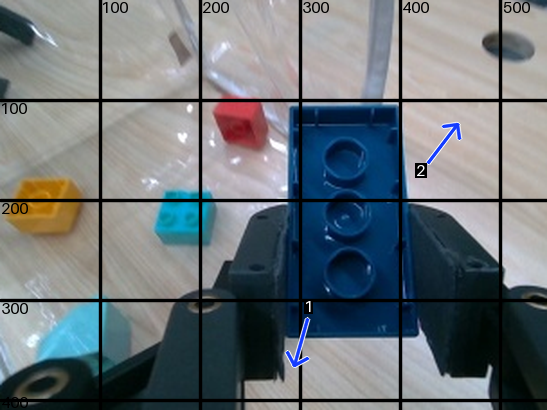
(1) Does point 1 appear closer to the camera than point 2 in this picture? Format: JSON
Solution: {"value": true}
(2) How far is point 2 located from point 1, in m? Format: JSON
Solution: {"value_m": 0.23}
